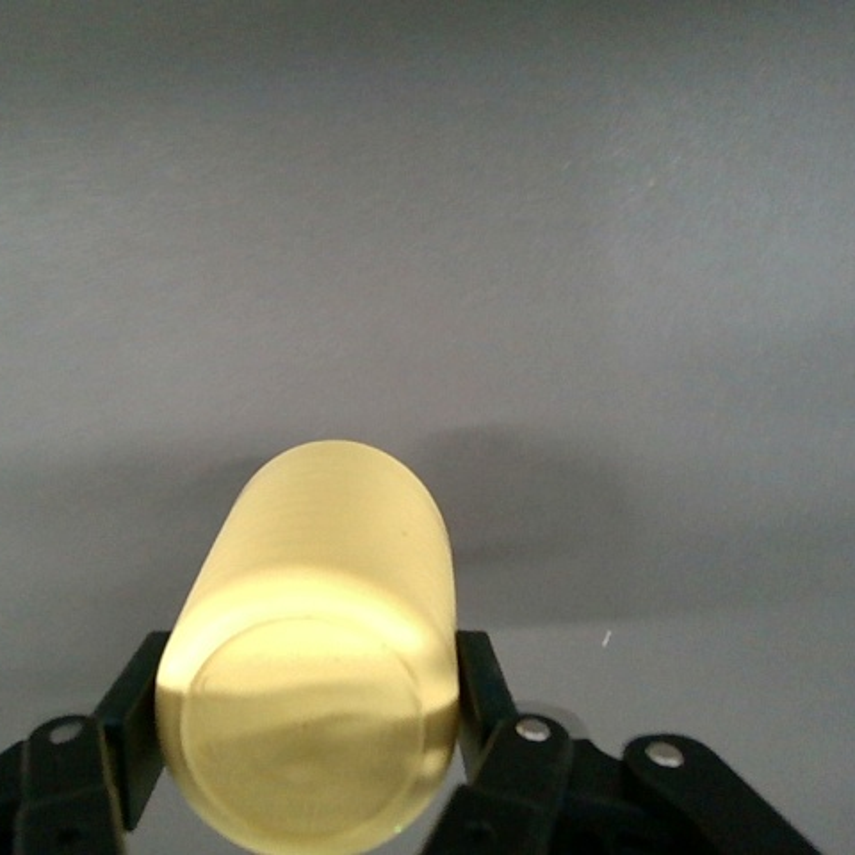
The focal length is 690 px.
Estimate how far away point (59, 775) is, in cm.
10.3
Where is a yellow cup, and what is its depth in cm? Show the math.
Position in the image: (305, 702)
Opposite edges: (166, 648), (453, 648)
Size in the image = 453 - 166 = 287 px
Real size ≈ 5.4 cm
Depth = focal length × real size / size in the image = 690 × 5.4 / 287 = 13.0 cm
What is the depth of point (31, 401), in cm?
27.6
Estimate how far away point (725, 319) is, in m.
0.248
